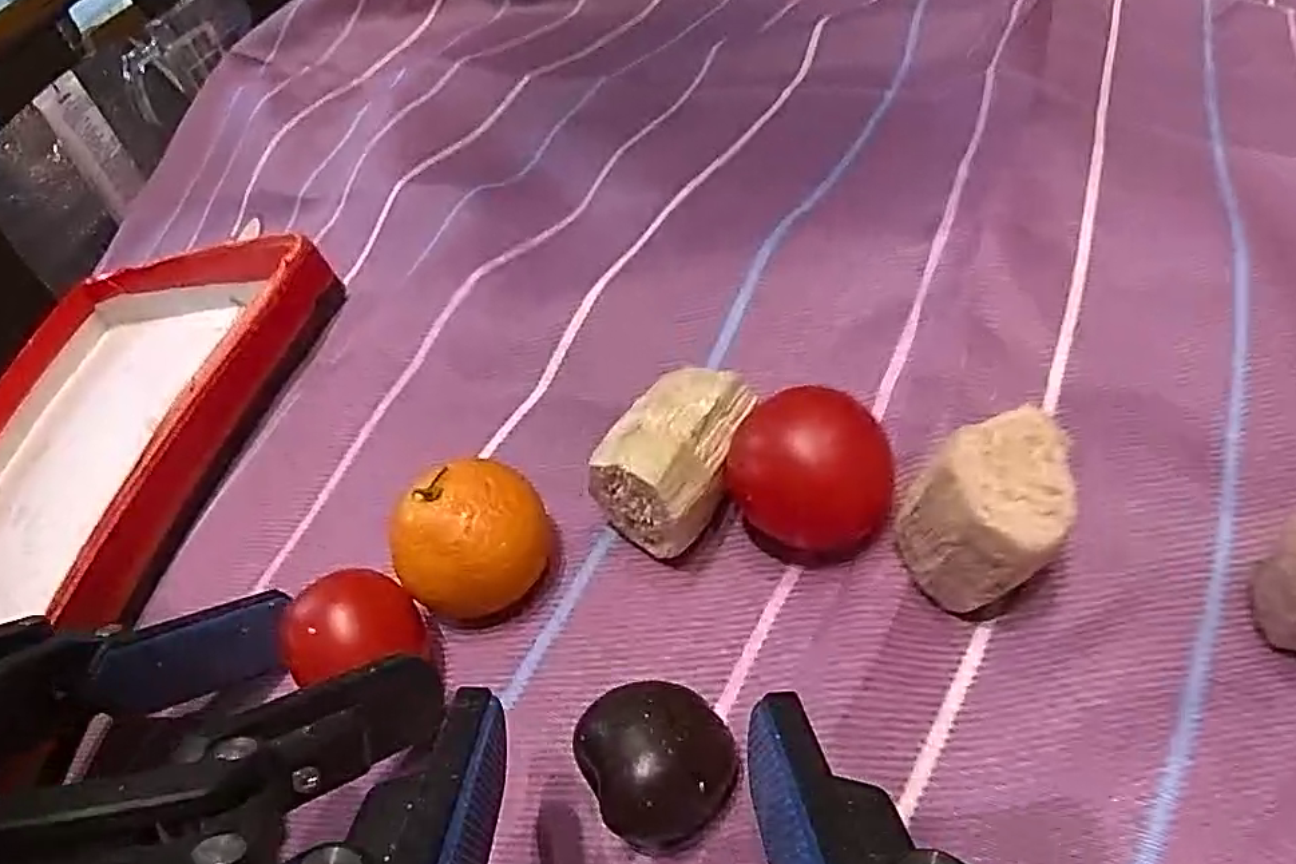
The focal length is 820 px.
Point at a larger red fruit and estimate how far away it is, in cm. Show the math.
Location: (807, 466)
Edges: (731, 442), (892, 495)
Size in pixels = sqrt((892 - 731)^2 + (495 - 442)^2) = 169 px
True size: about 3.3 cm
Distance = focal length * true size / size in pixels = 820 * 3.3 / 169 = 16.0 cm
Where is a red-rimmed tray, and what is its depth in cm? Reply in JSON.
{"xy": [56, 508], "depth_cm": 27.8}
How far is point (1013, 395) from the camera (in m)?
0.17
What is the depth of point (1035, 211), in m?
0.19
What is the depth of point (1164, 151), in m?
0.20
